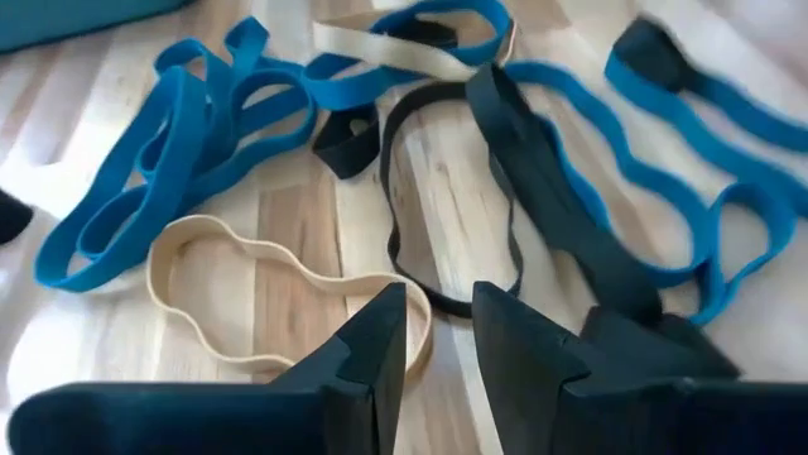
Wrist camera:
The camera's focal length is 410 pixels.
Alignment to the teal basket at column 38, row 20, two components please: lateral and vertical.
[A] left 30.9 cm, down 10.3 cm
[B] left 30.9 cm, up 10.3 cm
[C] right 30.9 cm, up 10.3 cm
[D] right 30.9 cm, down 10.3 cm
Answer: B
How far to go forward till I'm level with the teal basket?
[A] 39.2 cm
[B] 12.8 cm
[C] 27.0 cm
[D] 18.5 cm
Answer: C
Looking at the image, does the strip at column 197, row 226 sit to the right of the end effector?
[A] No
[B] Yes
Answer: A
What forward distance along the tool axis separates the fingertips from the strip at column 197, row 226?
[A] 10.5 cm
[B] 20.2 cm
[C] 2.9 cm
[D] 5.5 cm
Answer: A
